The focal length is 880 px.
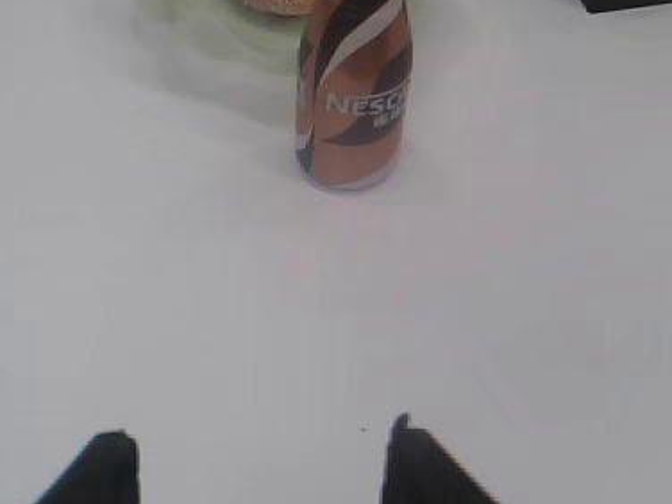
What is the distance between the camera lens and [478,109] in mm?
528

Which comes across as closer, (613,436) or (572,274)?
(613,436)

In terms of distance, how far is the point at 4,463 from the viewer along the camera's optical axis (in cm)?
36.8

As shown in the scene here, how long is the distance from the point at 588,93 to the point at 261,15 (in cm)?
20.5

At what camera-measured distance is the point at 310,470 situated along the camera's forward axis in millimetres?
375

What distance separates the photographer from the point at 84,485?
98mm

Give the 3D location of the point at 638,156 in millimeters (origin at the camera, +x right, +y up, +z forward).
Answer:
(166, 53, 509)

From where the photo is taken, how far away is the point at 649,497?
14.94 inches

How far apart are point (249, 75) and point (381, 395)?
9.13 inches

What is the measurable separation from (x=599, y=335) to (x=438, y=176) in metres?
0.121

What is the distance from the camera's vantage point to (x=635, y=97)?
54.1cm

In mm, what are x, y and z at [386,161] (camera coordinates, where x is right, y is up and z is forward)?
(27, 48, 473)

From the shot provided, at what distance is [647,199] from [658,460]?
15.5 centimetres

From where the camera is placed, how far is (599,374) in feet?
1.364

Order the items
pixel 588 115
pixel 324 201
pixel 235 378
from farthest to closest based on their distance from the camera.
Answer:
1. pixel 588 115
2. pixel 324 201
3. pixel 235 378

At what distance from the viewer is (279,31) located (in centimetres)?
56.2

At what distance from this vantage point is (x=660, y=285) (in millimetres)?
451

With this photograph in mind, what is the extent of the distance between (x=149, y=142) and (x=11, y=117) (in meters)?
0.086

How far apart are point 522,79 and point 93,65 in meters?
0.262

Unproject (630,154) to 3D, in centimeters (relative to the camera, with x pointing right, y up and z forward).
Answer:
(16.1, 5.4, 51.0)

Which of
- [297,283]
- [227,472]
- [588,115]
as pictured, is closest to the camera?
[227,472]

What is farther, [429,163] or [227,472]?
[429,163]

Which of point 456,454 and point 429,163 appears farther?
point 429,163
